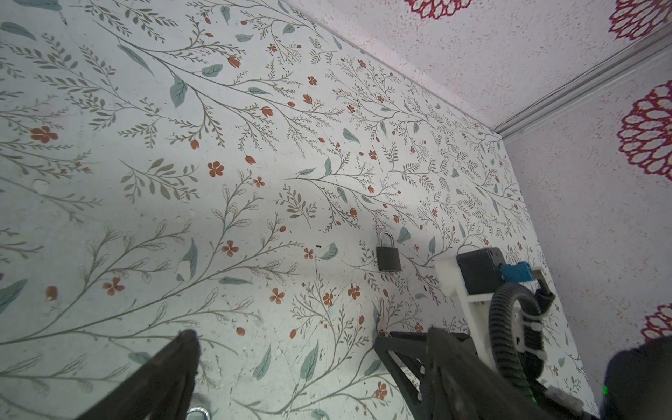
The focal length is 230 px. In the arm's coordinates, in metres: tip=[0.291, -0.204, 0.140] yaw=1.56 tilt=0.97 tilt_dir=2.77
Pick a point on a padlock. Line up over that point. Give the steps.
Padlock: pixel (389, 254)
Going straight down, the gripper lands at: (240, 331)
Gap right in the picture ≈ 0.174 m
Gap up in the picture ≈ 0.079 m
Picture right, in the arm's axes = (cos(yaw), sin(yaw)) = (cos(1.56), sin(1.56)) = (0.011, 1.000)
Picture up, in the arm's axes = (-sin(yaw), cos(yaw)) = (-1.000, 0.011)
Move = gap right × picture right + gap up × picture up = 0.174 × (0.011, 1.000) + 0.079 × (-1.000, 0.011) = (-0.077, 0.175) m
Target = tip + move = (0.291, -0.204) + (-0.077, 0.175) = (0.214, -0.029) m
Length of the move = √((-0.077)² + 0.175²) = 0.191 m
Already lined up (within 0.02 m)? 0.191 ≥ 0.02, so no
